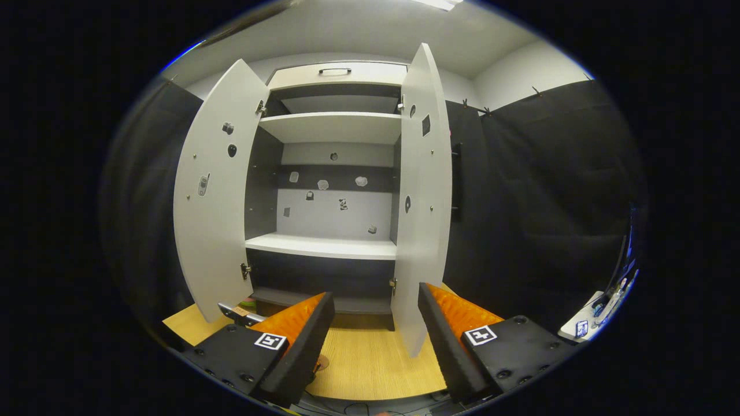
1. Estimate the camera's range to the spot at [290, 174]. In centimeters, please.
77.5
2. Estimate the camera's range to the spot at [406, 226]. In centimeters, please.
44.6
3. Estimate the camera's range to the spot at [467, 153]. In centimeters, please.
98.4
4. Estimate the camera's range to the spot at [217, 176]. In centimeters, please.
32.3
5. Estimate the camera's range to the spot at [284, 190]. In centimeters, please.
77.6
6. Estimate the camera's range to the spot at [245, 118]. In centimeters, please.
38.1
